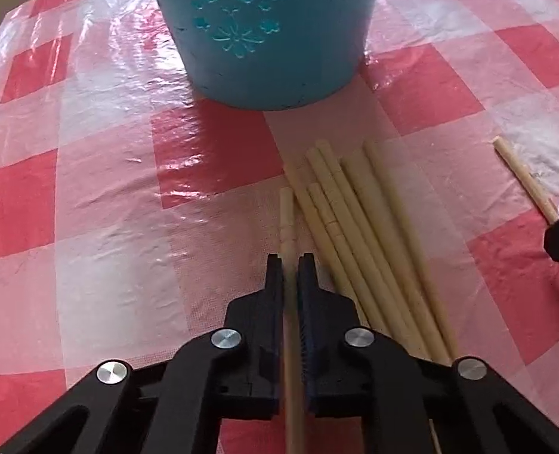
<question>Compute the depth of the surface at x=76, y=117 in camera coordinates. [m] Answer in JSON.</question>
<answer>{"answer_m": 0.175}</answer>
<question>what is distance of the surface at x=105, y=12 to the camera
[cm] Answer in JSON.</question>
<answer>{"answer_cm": 21.9}</answer>
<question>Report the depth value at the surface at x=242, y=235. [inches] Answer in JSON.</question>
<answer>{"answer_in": 5.6}</answer>
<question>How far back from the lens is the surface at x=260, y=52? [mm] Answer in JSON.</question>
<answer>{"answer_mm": 134}</answer>
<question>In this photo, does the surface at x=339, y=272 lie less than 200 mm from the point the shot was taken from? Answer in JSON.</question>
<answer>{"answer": true}</answer>
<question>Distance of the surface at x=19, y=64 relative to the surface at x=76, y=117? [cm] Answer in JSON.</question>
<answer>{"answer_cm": 9.9}</answer>
